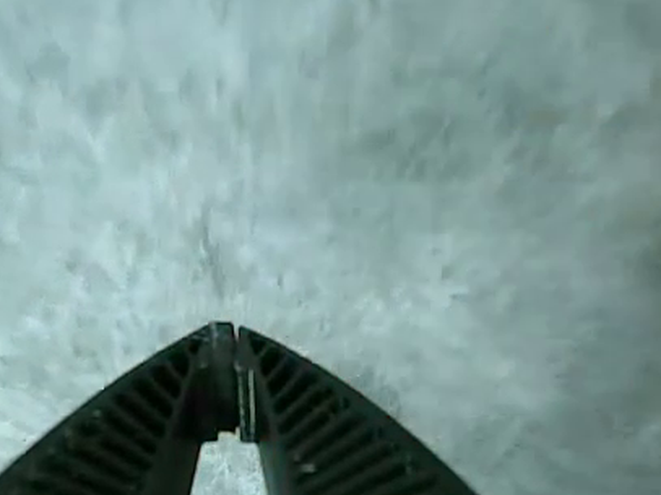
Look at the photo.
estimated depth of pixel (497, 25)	5.9 in
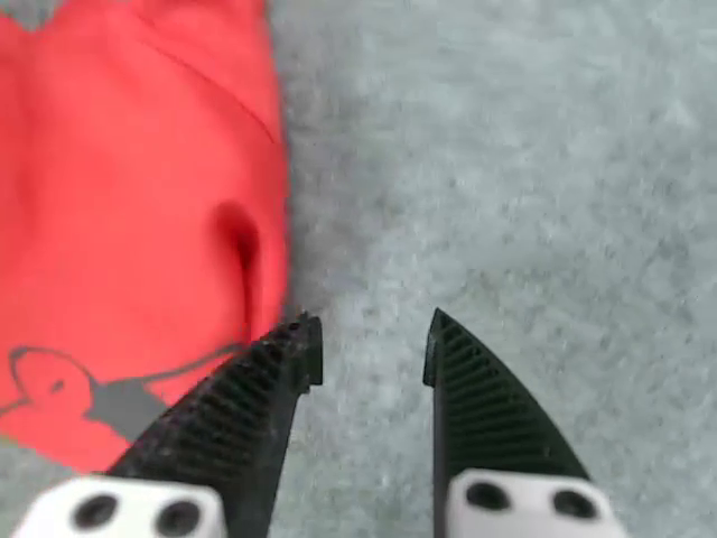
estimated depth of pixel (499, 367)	4.4 in
